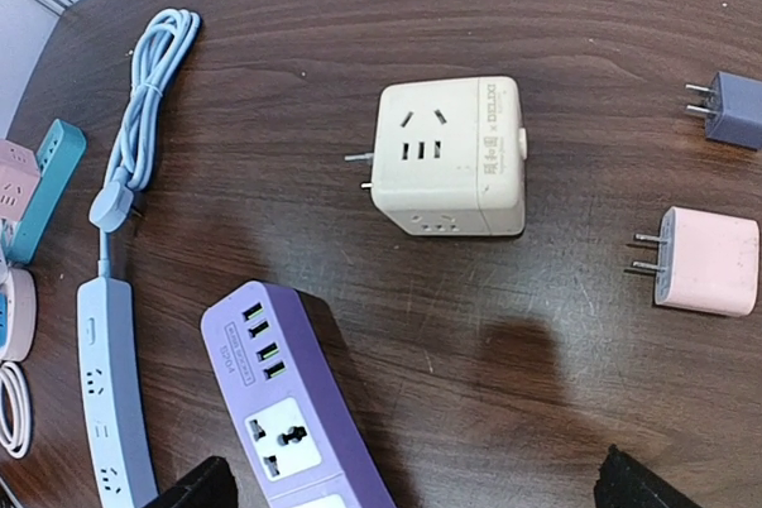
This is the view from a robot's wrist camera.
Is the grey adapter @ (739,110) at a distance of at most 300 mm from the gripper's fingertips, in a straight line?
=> Yes
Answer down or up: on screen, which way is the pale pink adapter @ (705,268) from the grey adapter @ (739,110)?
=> Down
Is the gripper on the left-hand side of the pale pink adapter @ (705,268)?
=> Yes
